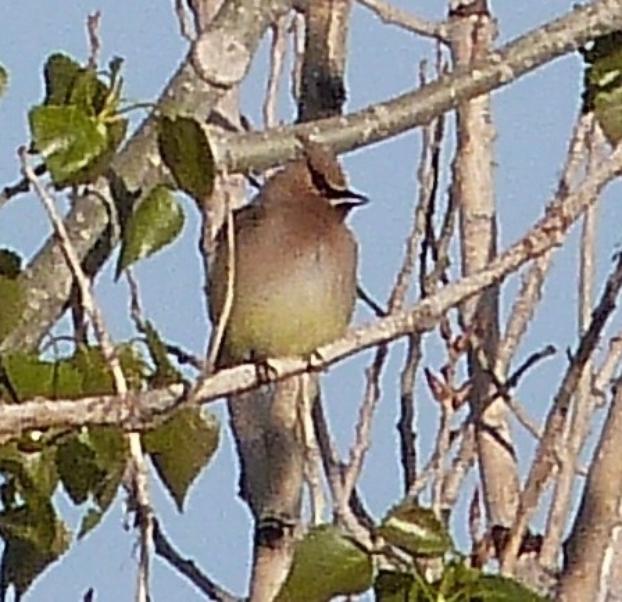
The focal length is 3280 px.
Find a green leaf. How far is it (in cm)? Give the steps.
Location: (92, 469)
Edge pixels: (82, 536), (96, 427)
Span in the image = √((96 − 82)² + (536 − 427)²) = 110 px
Real span ≈ 4.7 cm
Depth = focal length × real span / span in the image = 3280 × 4.7 / 110 = 140.1 cm
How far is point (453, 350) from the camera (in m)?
1.806
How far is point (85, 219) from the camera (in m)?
1.453
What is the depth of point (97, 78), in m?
1.360
